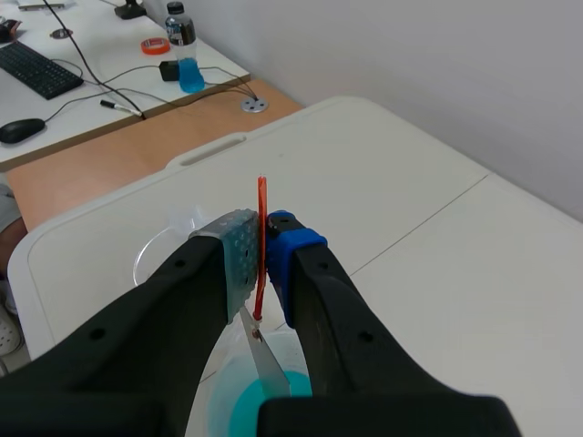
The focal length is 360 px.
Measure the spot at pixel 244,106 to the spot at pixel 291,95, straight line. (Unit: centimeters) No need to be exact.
14 cm
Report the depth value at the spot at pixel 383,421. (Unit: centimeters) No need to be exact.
4 cm
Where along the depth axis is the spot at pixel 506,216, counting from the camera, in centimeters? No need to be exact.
44 cm
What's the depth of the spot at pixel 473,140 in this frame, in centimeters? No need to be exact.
63 cm
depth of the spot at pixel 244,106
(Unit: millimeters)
980 mm
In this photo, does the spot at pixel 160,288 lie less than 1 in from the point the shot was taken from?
nope
